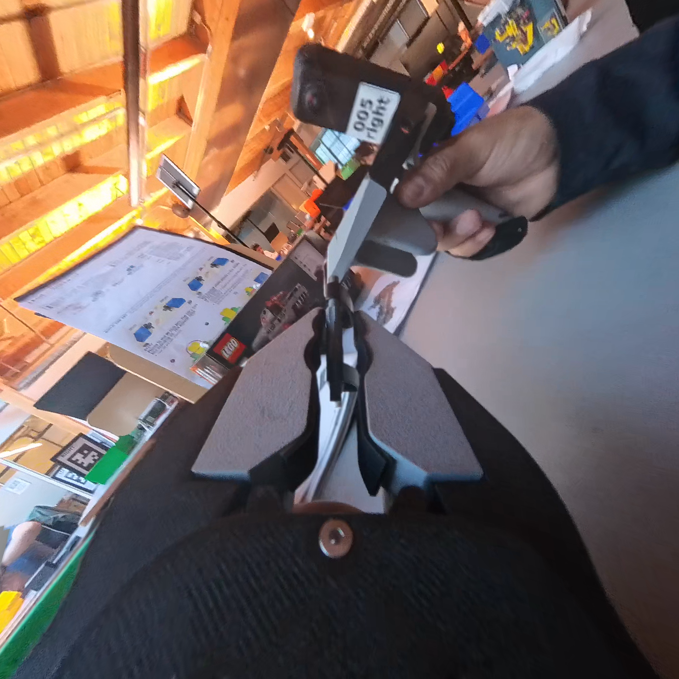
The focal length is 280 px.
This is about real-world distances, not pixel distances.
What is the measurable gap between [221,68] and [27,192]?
9.425 ft

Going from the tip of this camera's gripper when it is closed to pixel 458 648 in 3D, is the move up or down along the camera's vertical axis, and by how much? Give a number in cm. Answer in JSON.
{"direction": "down", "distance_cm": 5.7}

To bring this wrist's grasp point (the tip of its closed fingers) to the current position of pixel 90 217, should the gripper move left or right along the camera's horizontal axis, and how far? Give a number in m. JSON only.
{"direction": "left", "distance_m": 3.892}

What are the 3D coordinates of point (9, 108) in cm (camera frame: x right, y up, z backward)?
(-291.5, 204.4, -251.5)

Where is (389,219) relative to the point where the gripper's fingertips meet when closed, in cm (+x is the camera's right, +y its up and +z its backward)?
(3.1, 5.8, -2.0)

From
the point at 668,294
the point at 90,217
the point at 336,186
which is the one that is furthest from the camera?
the point at 90,217

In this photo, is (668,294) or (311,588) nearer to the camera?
(311,588)

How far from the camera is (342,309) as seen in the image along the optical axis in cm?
12.5

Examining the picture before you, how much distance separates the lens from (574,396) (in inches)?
5.73

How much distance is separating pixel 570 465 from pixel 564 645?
117 millimetres

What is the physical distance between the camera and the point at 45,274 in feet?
14.177

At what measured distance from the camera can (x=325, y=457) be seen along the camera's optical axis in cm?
25.4

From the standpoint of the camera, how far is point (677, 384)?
0.119m

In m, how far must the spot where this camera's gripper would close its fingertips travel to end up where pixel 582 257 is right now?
0.181

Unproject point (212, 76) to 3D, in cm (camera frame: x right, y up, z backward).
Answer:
(-176.1, 363.2, -393.5)

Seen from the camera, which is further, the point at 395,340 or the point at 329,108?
the point at 329,108

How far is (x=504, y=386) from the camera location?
0.179 meters

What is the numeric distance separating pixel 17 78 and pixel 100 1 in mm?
1029

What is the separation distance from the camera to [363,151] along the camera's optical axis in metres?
3.771

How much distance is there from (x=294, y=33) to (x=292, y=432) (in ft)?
24.086

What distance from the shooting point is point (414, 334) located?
11.66 inches

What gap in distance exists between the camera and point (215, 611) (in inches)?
1.65

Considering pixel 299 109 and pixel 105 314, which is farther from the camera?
pixel 105 314

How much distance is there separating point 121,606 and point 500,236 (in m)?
0.249

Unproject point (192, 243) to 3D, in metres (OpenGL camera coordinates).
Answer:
(-0.322, 0.209, -0.622)

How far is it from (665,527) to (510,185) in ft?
0.649

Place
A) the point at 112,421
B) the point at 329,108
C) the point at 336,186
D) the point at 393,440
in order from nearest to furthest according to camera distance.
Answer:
the point at 393,440, the point at 329,108, the point at 112,421, the point at 336,186
